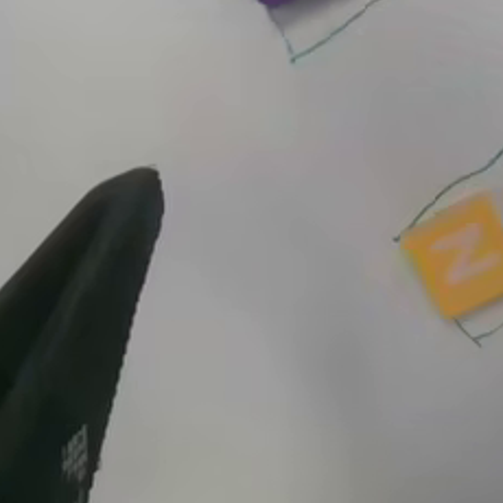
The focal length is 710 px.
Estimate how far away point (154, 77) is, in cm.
23.7
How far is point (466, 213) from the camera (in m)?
0.23
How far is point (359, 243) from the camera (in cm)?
24.1
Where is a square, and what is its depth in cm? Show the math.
Pixel: (469, 265)
Edges: (442, 213), (487, 303)
Apparent size = √((487 − 442)² + (303 − 213)²) = 101 px
Actual size ≈ 3.2 cm
Depth = focal length × actual size / apparent size = 710 × 3.2 / 101 = 22.5 cm
